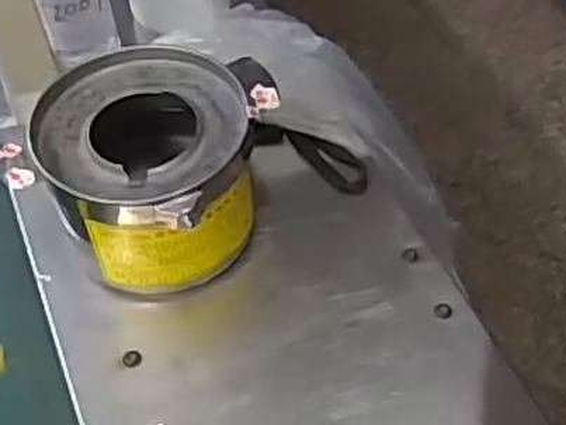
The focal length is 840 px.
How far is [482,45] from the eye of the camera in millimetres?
1722

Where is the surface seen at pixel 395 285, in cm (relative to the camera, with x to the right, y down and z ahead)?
(8.1, 5.2, 59.8)

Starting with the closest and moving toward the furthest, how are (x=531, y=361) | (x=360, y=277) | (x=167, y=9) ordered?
(x=360, y=277), (x=167, y=9), (x=531, y=361)

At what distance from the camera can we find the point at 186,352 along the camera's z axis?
22.62 inches

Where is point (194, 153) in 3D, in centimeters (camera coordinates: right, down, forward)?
(-5.7, -3.9, 55.0)

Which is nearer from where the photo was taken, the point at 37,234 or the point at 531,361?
the point at 37,234

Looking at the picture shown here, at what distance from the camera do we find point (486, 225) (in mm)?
1466

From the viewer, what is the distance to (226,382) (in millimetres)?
563

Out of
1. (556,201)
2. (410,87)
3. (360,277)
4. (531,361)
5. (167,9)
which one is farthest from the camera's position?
(410,87)

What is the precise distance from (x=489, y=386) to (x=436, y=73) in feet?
3.958

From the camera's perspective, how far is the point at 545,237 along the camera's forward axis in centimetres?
142.6

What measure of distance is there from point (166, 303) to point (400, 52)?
1.260 metres

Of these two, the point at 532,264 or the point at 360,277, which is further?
the point at 532,264

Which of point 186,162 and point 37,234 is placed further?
point 37,234

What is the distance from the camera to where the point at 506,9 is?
177.0cm

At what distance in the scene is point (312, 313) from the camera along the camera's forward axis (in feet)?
1.929

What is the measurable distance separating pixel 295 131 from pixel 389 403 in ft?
0.768

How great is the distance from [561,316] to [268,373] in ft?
2.904

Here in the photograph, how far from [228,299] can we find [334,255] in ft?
0.275

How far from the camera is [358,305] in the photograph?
590mm

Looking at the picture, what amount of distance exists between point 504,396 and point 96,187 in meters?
0.296

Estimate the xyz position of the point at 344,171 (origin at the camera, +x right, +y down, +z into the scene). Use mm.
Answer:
(49, -32, 662)

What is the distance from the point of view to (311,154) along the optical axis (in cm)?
67.1
